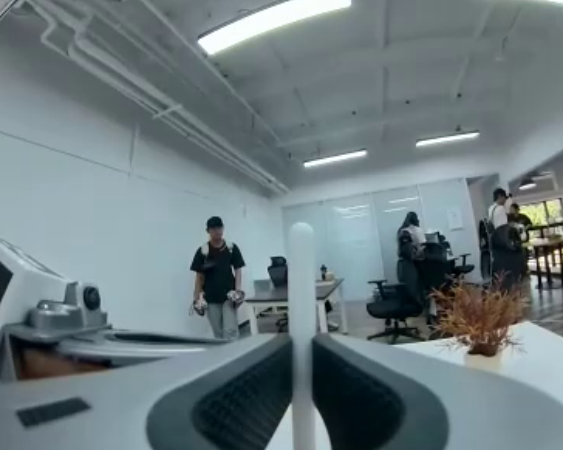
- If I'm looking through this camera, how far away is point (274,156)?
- The depth is 496.1 centimetres.
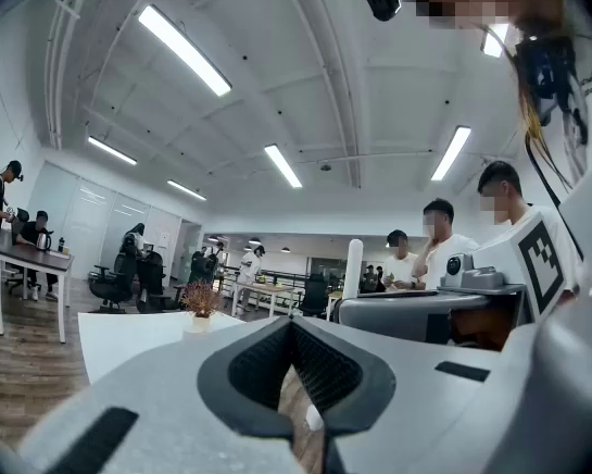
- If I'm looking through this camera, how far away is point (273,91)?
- The depth is 201.9 centimetres.
